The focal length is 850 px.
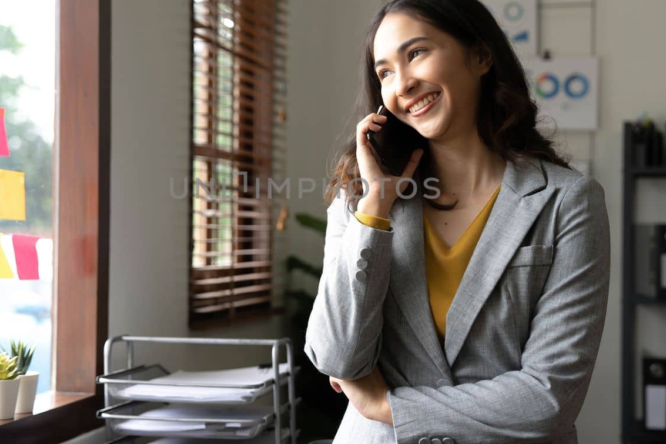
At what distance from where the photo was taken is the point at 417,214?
122 cm

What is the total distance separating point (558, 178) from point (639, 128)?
247cm

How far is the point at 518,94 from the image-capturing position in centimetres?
123

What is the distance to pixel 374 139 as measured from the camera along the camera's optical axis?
129 cm

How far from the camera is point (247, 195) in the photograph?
310 cm

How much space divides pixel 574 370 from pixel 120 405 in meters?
1.00

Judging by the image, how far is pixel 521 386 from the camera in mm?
1094

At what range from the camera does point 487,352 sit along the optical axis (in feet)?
3.76

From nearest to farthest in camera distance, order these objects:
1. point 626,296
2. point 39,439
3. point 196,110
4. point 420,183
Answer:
point 420,183 → point 39,439 → point 196,110 → point 626,296

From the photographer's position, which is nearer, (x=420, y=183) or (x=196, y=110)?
(x=420, y=183)

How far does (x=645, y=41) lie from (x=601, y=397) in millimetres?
1519

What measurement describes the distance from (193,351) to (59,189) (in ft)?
2.57

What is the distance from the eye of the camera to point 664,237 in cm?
333

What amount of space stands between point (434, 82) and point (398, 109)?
7 centimetres

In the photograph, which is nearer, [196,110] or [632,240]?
[196,110]

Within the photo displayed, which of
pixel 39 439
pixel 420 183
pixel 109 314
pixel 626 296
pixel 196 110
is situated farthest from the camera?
pixel 626 296

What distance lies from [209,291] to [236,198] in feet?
1.29

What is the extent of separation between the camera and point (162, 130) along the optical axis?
2.23m

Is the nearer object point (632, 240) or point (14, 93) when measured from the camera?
point (14, 93)

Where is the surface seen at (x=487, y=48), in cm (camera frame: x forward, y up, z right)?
(122, 25, 22)

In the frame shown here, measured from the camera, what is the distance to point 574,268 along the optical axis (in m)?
1.13

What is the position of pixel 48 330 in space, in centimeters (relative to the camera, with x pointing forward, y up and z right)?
(190, -24, -64)

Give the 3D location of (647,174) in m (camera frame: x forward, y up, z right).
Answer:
(3.46, 0.19, 1.26)
